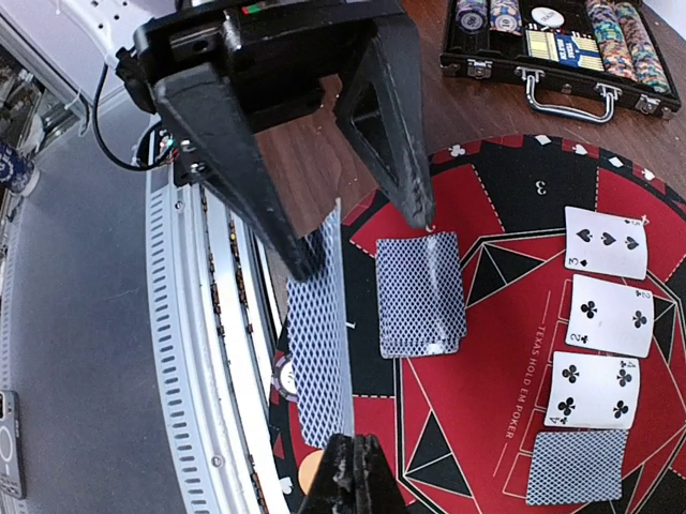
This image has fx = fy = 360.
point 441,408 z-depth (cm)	25.9
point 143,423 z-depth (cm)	30.1
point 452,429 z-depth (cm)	25.1
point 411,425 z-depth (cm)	25.9
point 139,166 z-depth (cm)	40.6
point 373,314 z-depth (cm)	29.7
